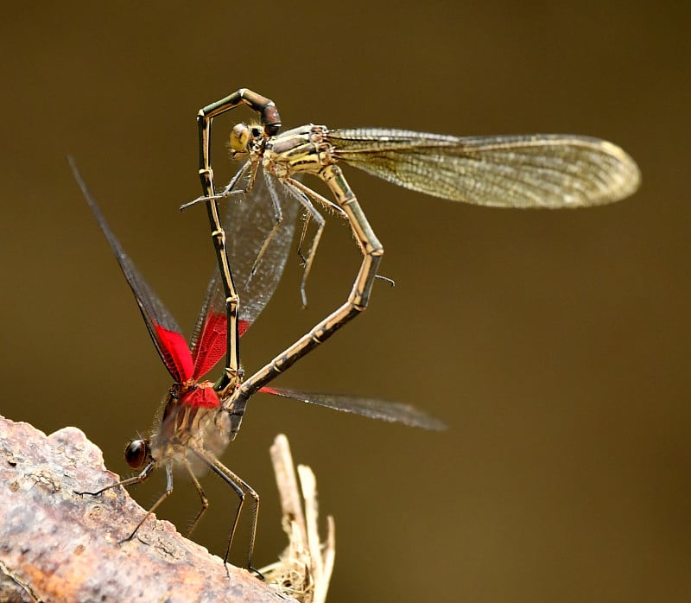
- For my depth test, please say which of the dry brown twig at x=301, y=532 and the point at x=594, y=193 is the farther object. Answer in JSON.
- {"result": "dry brown twig at x=301, y=532"}
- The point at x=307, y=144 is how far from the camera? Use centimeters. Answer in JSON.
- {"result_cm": 10.5}
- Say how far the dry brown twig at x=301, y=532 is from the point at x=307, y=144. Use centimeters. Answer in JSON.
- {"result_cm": 4.2}
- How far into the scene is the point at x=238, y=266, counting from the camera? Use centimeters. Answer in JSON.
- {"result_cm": 11.8}
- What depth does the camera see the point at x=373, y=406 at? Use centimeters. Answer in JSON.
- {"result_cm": 11.0}
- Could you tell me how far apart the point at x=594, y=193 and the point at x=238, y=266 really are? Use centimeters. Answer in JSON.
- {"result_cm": 3.4}
